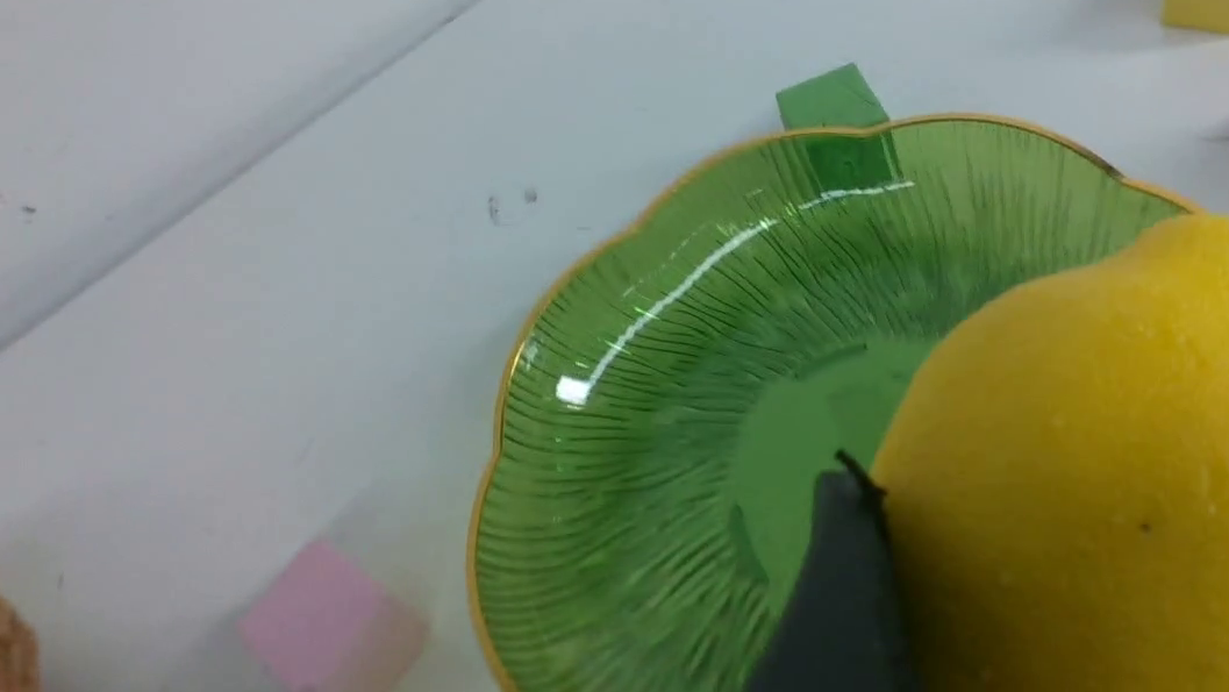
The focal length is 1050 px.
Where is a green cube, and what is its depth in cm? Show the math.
Pixel: (833, 98)
Edge pixels: (782, 125), (871, 90)
Span in the image = √((871 − 782)² + (125 − 90)²) = 96 px
Physical span ≈ 3.6 cm
Distance = focal length × physical span / span in the image = 1050 × 3.6 / 96 = 39.4 cm
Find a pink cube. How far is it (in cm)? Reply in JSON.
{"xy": [331, 628], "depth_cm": 31.3}
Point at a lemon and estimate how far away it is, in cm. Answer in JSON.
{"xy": [1163, 437], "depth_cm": 9.3}
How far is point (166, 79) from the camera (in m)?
0.481
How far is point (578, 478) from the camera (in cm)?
33.8
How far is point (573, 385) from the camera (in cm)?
34.9
